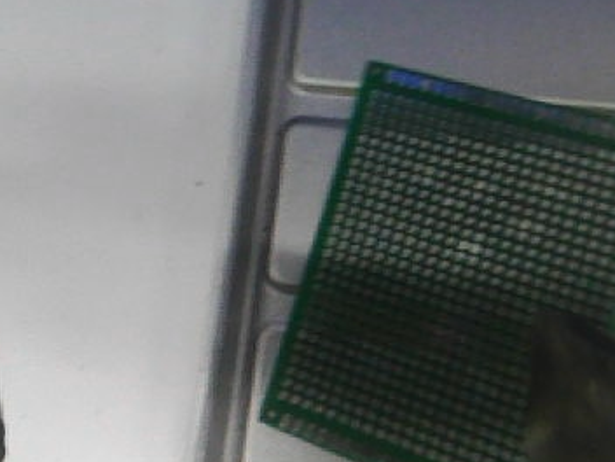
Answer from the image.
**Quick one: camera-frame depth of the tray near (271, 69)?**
I'd say 191 millimetres.

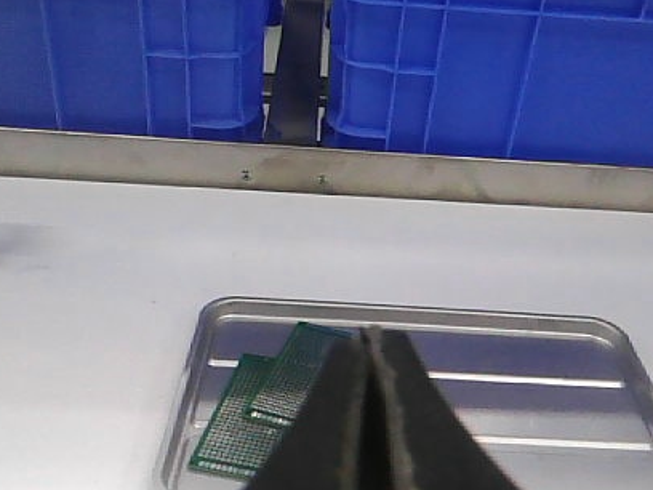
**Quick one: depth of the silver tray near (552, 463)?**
I'd say 372 millimetres.

